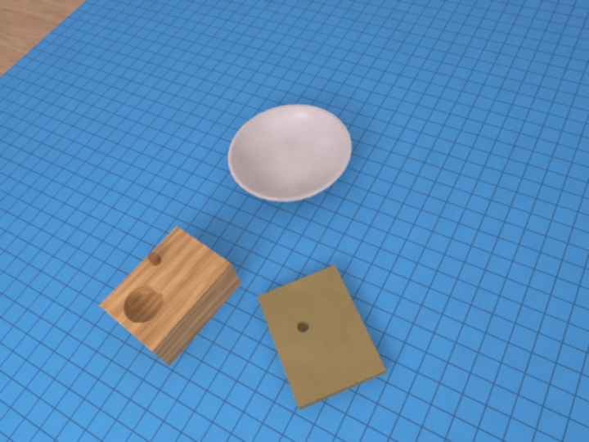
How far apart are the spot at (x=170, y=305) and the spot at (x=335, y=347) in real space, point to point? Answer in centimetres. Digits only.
13.5
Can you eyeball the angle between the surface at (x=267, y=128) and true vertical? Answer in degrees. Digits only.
47
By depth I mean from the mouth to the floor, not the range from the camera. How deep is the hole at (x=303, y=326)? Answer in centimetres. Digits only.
0.6
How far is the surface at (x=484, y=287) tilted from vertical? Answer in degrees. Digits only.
90
